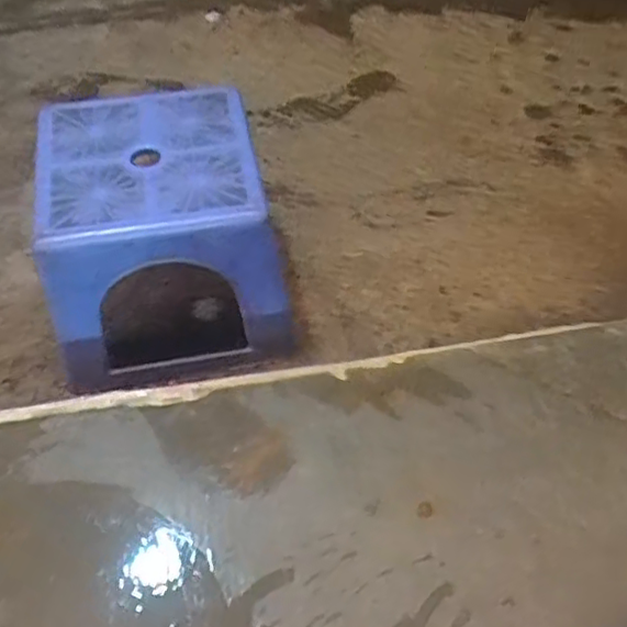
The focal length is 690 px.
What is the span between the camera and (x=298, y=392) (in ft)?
1.89

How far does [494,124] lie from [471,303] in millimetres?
398

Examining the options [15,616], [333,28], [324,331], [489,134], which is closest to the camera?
[15,616]

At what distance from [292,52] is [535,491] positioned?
879 mm

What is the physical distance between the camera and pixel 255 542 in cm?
50.9

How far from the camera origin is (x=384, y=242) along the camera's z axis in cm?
90.2

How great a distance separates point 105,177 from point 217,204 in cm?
11.4

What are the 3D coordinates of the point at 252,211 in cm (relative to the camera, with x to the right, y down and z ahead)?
(-5.6, -9.3, 62.9)

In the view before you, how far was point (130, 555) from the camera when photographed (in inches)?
19.88

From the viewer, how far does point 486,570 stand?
0.50m

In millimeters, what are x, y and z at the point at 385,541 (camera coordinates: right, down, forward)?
(54, 170, 513)

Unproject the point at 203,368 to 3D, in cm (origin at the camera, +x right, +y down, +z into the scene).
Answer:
(-12.1, 6.1, 75.9)

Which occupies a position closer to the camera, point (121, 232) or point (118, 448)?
point (118, 448)

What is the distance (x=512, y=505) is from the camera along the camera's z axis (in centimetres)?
53.7

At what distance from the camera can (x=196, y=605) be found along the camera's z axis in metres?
0.48

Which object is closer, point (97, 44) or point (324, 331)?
point (324, 331)

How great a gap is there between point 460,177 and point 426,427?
0.52 metres

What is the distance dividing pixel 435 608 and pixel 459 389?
18.5 centimetres

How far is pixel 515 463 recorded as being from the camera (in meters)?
0.56

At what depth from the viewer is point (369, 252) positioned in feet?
2.91

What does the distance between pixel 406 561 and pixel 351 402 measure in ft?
0.44

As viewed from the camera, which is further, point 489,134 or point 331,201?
point 489,134

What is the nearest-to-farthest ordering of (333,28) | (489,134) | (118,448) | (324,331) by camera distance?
(118,448), (324,331), (489,134), (333,28)
